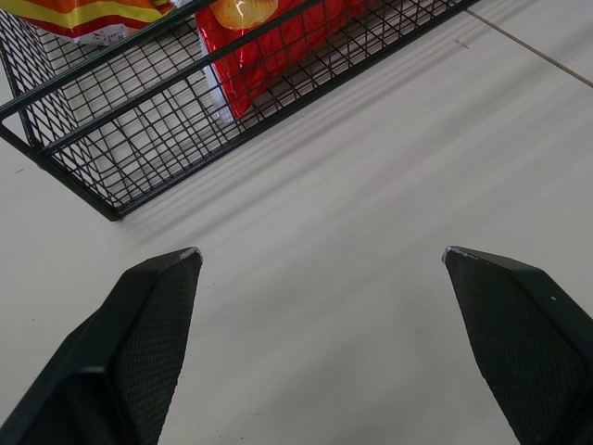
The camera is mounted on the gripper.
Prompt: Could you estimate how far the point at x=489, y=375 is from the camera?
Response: Somewhere near 8.3cm.

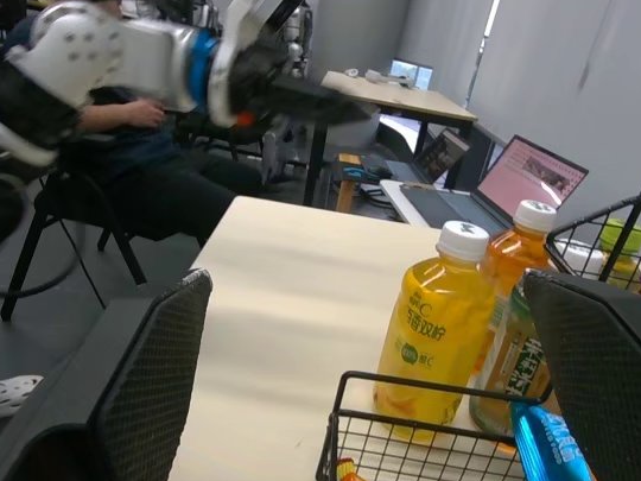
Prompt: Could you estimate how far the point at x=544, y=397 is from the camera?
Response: Somewhere near 27.5cm.

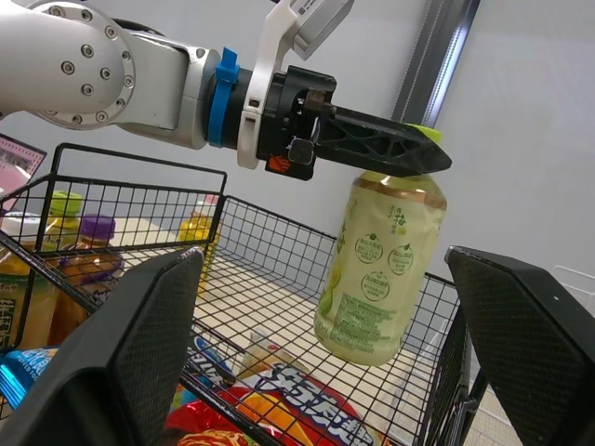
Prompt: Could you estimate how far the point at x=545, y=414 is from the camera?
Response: Somewhere near 6.6cm.

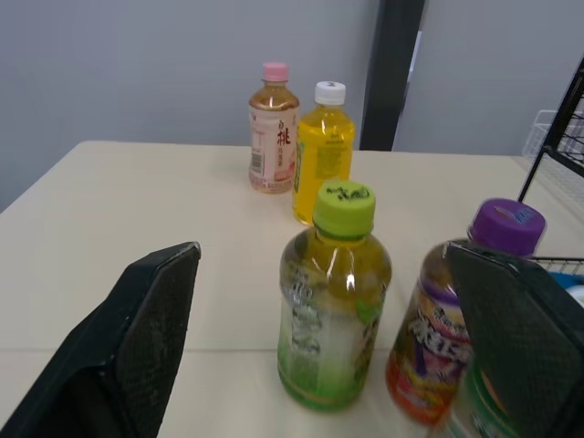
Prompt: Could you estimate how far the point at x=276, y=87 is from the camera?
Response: Somewhere near 41.2cm.

